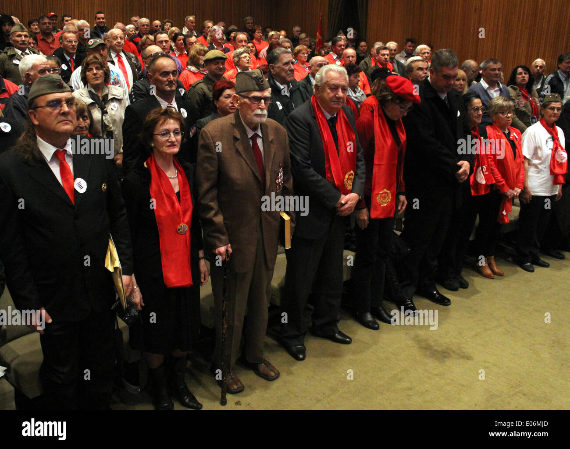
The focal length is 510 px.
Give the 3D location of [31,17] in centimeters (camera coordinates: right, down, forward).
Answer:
(-537, -440, 1073)

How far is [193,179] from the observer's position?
2920mm

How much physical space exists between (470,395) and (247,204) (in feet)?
5.62

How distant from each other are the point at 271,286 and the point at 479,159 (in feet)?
7.25

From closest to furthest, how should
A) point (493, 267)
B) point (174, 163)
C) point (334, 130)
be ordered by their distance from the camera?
point (174, 163), point (334, 130), point (493, 267)

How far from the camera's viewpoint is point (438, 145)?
145 inches

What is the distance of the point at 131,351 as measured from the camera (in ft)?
9.31

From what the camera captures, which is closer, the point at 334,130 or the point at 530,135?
the point at 334,130

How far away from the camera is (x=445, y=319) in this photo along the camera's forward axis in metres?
3.88

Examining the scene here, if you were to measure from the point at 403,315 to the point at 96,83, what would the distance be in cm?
296

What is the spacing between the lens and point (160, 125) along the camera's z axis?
8.10 ft

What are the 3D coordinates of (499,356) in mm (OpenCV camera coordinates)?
(1433, 884, 3377)

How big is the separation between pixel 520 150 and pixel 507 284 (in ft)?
4.18

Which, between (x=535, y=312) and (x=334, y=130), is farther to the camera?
(x=535, y=312)

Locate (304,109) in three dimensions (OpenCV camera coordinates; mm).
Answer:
(125, -735, 3234)

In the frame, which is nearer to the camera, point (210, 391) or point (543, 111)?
point (210, 391)

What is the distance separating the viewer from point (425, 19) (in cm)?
1034

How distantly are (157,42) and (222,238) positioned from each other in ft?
14.1

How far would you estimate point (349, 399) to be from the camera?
288 centimetres

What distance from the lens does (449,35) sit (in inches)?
389

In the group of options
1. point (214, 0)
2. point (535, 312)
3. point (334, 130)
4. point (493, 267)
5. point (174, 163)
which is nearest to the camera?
point (174, 163)

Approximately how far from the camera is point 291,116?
321 centimetres

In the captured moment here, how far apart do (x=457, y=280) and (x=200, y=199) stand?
8.81 feet
